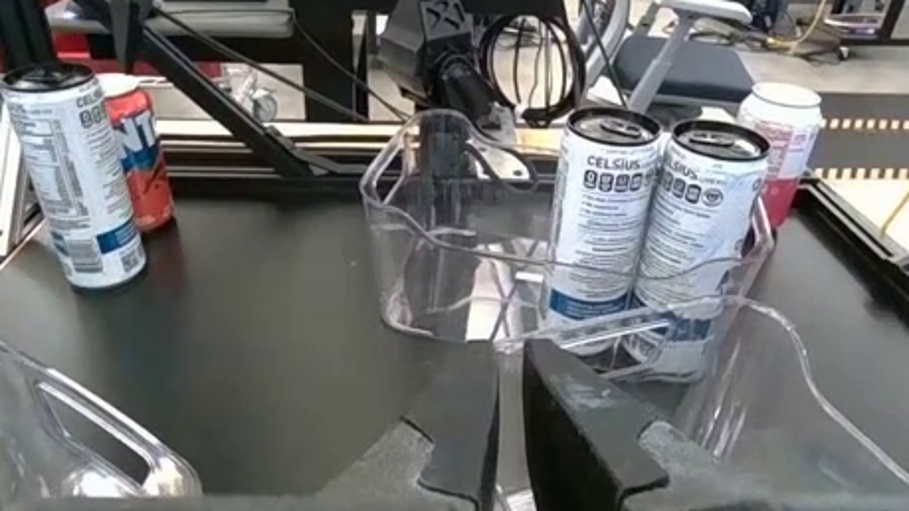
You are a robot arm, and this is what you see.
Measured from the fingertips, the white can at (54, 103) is 417 mm away.
